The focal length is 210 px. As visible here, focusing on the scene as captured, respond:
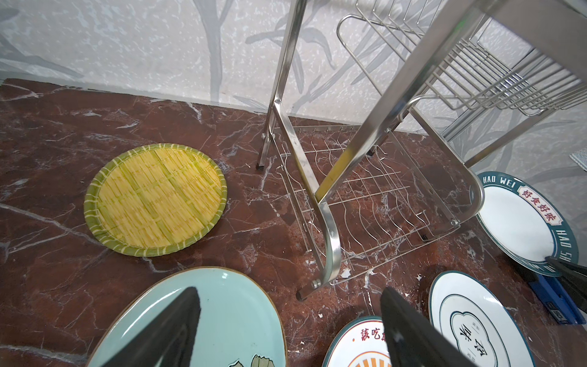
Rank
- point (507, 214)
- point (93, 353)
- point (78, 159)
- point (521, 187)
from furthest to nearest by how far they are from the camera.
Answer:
1. point (521, 187)
2. point (507, 214)
3. point (78, 159)
4. point (93, 353)

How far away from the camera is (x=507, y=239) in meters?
0.391

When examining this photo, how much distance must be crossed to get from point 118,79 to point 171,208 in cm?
31.6

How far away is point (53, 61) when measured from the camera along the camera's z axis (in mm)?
379

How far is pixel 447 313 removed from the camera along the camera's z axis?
36.5 cm

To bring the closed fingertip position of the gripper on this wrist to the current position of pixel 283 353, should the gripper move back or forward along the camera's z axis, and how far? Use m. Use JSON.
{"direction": "forward", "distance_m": 0.153}

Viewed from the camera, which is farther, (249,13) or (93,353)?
(249,13)

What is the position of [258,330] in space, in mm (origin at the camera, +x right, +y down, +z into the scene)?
(-42, 174, 259)

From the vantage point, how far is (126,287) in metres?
0.253

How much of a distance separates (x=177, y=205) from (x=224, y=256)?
104mm

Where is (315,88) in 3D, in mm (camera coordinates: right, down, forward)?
(61, -226, 531)

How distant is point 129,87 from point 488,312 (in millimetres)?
830

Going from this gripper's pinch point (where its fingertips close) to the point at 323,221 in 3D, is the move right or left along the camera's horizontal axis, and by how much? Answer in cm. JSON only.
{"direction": "right", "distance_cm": 3.3}

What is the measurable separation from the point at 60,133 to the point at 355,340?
54.0 cm

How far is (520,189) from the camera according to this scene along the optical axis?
447mm

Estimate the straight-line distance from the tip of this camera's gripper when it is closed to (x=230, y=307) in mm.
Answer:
212

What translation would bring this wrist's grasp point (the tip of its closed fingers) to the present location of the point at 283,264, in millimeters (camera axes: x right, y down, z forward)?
(-14, 70, 233)

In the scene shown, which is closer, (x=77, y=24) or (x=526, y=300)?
(x=77, y=24)

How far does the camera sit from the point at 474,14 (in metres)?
0.092

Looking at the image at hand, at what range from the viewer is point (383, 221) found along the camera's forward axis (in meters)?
0.440

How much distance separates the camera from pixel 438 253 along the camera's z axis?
17.37 inches

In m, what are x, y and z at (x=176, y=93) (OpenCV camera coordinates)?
(-0.260, -0.187, 0.462)

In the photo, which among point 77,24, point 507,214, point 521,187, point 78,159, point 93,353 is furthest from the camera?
point 521,187

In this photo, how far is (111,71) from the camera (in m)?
0.410

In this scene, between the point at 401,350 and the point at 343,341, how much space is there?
24.6cm

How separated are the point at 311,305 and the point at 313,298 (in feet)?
0.035

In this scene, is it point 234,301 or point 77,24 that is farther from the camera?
point 77,24
